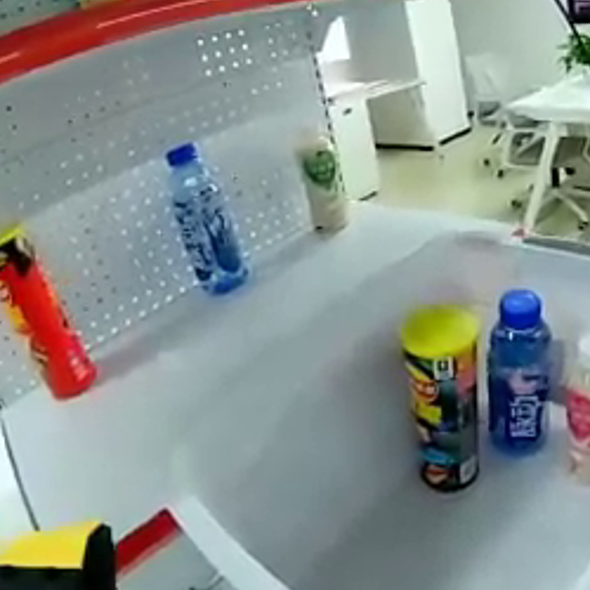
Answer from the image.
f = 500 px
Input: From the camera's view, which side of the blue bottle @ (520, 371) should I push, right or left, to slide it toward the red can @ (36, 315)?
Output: right
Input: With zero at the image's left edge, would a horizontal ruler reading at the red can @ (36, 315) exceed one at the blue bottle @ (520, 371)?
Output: no
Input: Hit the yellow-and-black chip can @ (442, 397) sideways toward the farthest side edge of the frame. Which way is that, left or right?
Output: left
